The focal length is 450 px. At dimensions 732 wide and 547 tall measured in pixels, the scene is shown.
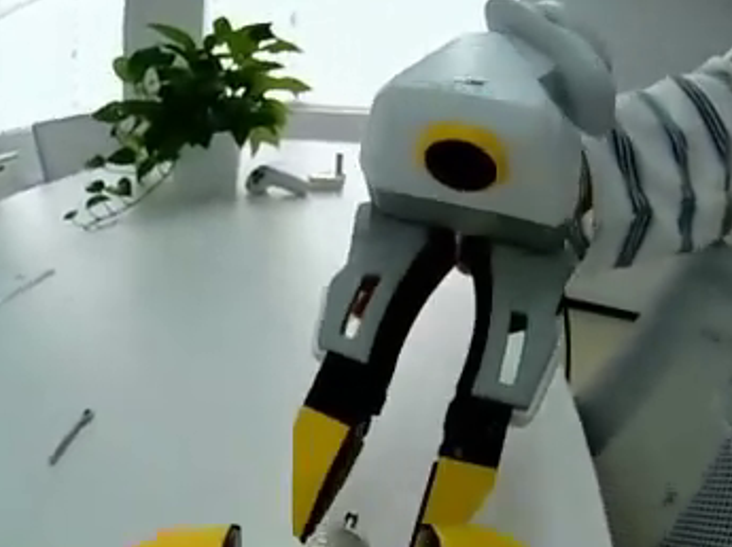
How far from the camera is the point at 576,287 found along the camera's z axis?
2.33 meters

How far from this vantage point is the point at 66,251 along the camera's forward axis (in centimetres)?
52.9

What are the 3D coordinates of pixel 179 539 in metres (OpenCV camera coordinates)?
(-0.042, 0.060, 0.082)

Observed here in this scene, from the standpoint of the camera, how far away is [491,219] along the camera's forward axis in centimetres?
15.1

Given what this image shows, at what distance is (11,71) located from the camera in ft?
9.11

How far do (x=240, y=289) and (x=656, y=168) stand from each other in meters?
0.38

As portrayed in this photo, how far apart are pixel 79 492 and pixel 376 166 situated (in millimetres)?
223

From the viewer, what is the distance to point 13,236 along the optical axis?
1.941 ft

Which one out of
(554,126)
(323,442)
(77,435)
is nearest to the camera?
(554,126)

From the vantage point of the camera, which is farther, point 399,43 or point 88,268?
point 399,43

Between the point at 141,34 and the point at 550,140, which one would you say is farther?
the point at 141,34

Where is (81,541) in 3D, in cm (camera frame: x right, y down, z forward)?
(-13.9, 12.9, 15.9)

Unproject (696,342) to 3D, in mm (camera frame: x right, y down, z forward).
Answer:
(228, 38, 245)

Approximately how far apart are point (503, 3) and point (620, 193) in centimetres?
12.0

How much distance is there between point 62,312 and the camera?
36.9 cm

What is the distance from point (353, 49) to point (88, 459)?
2.50 meters

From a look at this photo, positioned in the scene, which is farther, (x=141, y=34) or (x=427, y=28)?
(x=141, y=34)

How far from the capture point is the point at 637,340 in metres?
0.28

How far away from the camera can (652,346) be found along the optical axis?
10.79 inches

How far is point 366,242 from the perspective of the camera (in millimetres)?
178

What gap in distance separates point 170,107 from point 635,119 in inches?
30.03

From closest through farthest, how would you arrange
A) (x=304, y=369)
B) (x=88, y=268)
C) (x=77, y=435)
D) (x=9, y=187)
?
(x=77, y=435), (x=304, y=369), (x=88, y=268), (x=9, y=187)

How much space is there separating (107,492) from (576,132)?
27.0 cm
